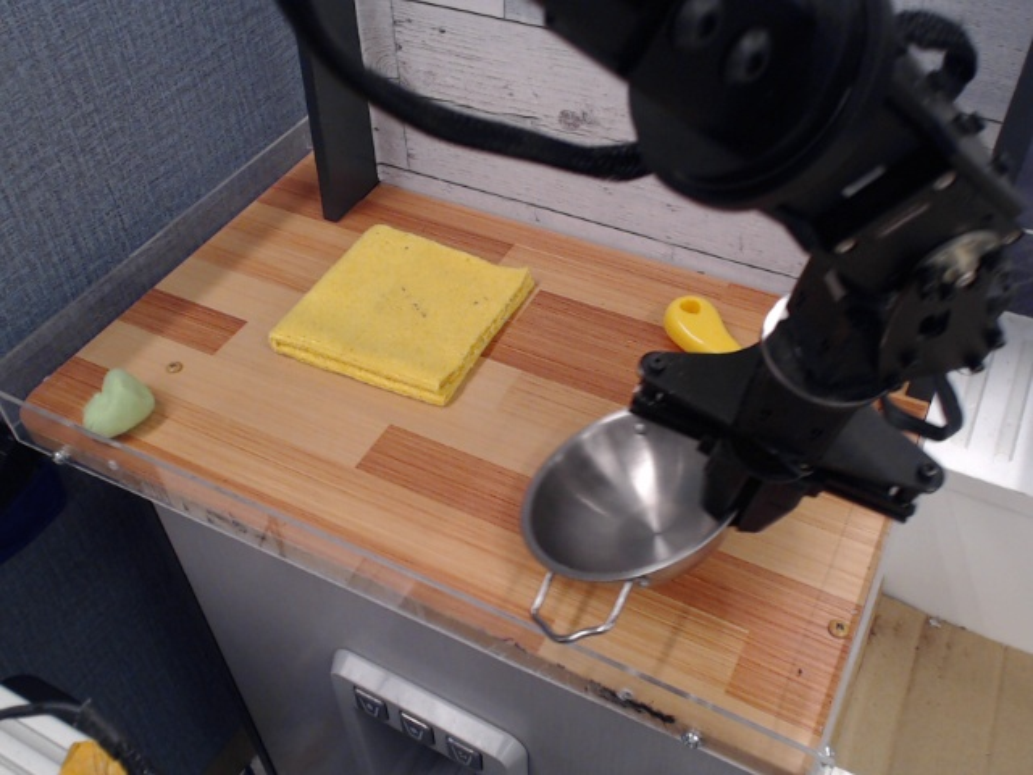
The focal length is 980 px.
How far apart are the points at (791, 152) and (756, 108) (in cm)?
1.0
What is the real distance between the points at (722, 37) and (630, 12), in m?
0.016
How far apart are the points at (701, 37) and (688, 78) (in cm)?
0.6
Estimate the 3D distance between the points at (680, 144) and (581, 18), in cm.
3.2
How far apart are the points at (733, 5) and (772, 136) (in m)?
0.026
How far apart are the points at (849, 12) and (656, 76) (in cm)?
3.7
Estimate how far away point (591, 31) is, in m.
0.152
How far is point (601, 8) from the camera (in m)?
0.136
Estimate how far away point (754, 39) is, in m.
0.149
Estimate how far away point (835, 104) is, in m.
0.157
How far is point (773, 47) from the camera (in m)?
0.152
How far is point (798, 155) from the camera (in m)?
0.164
